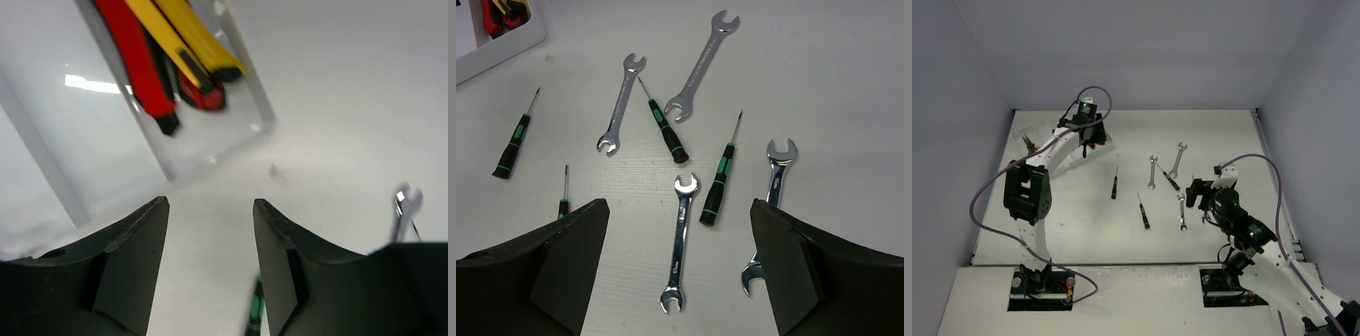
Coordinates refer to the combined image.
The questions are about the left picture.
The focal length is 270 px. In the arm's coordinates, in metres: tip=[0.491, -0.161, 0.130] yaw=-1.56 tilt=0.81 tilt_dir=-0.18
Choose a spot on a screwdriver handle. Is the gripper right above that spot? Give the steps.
Screwdriver handle: pixel (255, 309)
Going straight down, the gripper lands at: (193, 180)
Error right in the picture ≈ 0.062 m
Error up in the picture ≈ -0.132 m
Picture right, in the arm's axes = (cos(yaw), sin(yaw)) = (cos(-1.56), sin(-1.56)) = (0.011, -1.000)
Picture up, in the arm's axes = (-sin(yaw), cos(yaw)) = (1.000, 0.011)
Move = error right · picture right + error up · picture up = 0.062 · (0.011, -1.000) + (-0.132) · (1.000, 0.011) = (-0.131, -0.063) m
New position = tip + move = (0.491, -0.161) + (-0.131, -0.063) = (0.360, -0.224) m
Distance to move = √((-0.131)² + (-0.063)²) = 0.145 m
Lined up (within 0.02 m)? 0.145 ≥ 0.02, so no
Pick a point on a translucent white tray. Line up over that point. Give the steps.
Translucent white tray: pixel (105, 143)
Going straight down, the gripper lands at: (193, 180)
Error right in the picture ≈ -0.075 m
Error up in the picture ≈ 0.033 m
Picture right, in the arm's axes = (cos(yaw), sin(yaw)) = (cos(-1.56), sin(-1.56)) = (0.011, -1.000)
Picture up, in the arm's axes = (-sin(yaw), cos(yaw)) = (1.000, 0.011)
Move = error right · picture right + error up · picture up = -0.075 · (0.011, -1.000) + 0.033 · (1.000, 0.011) = (0.032, 0.075) m
New position = tip + move = (0.491, -0.161) + (0.032, 0.075) = (0.523, -0.086) m
Distance to move = √(0.032² + 0.075²) = 0.082 m
Lined up to begin with (within 0.02 m)? 0.082 ≥ 0.02, so no
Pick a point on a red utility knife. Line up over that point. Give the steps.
Red utility knife: pixel (139, 66)
Going straight down, the gripper lands at: (193, 180)
Error right in the picture ≈ -0.043 m
Error up in the picture ≈ 0.090 m
Picture right, in the arm's axes = (cos(yaw), sin(yaw)) = (cos(-1.56), sin(-1.56)) = (0.011, -1.000)
Picture up, in the arm's axes = (-sin(yaw), cos(yaw)) = (1.000, 0.011)
Move = error right · picture right + error up · picture up = -0.043 · (0.011, -1.000) + 0.090 · (1.000, 0.011) = (0.090, 0.044) m
New position = tip + move = (0.491, -0.161) + (0.090, 0.044) = (0.581, -0.117) m
Distance to move = √(0.090² + 0.044²) = 0.100 m
Lined up to begin with (within 0.02 m)? 0.100 ≥ 0.02, so no
